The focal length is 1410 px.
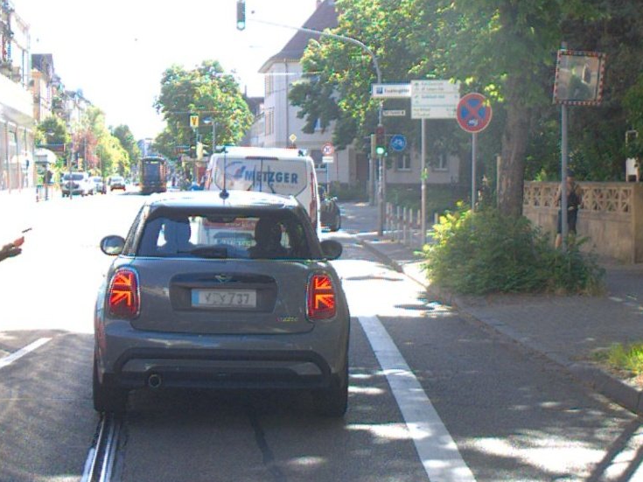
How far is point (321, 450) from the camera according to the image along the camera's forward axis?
325 inches

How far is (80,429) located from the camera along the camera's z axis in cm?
875

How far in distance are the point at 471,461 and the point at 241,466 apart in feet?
4.43

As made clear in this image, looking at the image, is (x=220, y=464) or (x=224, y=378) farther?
(x=224, y=378)

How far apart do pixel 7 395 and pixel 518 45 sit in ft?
39.3

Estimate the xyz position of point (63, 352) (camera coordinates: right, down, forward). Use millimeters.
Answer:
(-2294, 947, 12515)

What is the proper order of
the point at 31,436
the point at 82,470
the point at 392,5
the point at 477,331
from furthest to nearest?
the point at 392,5 > the point at 477,331 > the point at 31,436 > the point at 82,470

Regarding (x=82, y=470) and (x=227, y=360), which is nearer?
(x=82, y=470)

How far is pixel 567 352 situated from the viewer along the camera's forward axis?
13.6 m

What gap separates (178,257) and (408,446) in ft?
6.08

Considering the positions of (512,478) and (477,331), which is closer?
(512,478)

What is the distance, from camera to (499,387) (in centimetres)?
1130

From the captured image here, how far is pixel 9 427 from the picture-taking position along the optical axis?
878cm

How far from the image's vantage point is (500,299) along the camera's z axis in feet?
64.0

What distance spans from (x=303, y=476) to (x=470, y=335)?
23.4ft

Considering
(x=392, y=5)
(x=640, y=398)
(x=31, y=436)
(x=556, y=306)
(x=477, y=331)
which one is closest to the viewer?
(x=31, y=436)

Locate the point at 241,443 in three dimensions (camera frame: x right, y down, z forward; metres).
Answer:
(-0.48, 1.14, 8.43)

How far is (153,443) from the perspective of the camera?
8.34 meters

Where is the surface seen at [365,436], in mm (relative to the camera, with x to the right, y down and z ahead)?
(266, 1135, 8698)

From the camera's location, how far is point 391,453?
8296 mm

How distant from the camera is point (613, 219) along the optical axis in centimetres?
2745

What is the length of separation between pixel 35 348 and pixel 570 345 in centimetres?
521

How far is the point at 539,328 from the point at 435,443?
297 inches
